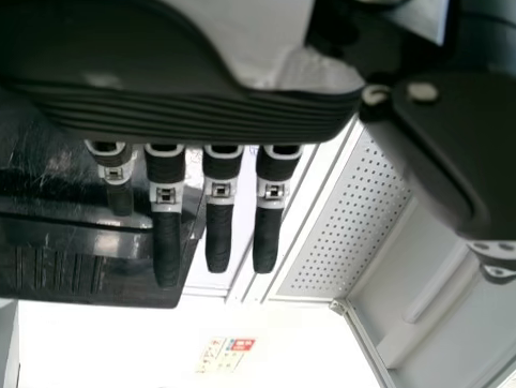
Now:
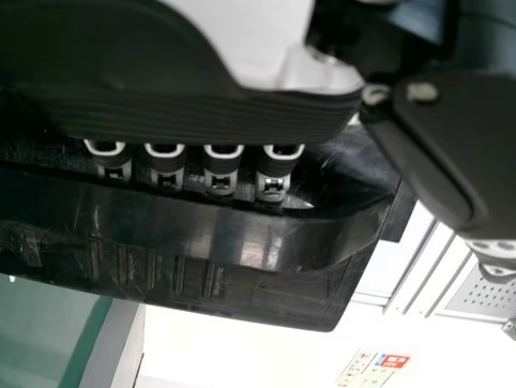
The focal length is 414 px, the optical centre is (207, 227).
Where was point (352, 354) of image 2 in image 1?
[205, 342]
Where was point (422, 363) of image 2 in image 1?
[266, 344]
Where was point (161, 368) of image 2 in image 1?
[35, 378]
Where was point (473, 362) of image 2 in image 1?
[312, 338]
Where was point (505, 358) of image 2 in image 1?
[340, 332]
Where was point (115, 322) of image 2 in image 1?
out of view
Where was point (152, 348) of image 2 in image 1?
[25, 360]
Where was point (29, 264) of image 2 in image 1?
out of view
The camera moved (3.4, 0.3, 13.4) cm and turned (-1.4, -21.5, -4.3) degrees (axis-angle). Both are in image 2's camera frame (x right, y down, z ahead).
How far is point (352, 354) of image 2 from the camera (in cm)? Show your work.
Same point in image 1: (205, 342)
Lens distortion: too large to triangulate
Estimated depth ≈ 97.4 cm
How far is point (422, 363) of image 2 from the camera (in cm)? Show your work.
Same point in image 1: (266, 344)
Lens distortion: too large to triangulate
Estimated depth ≈ 96.0 cm
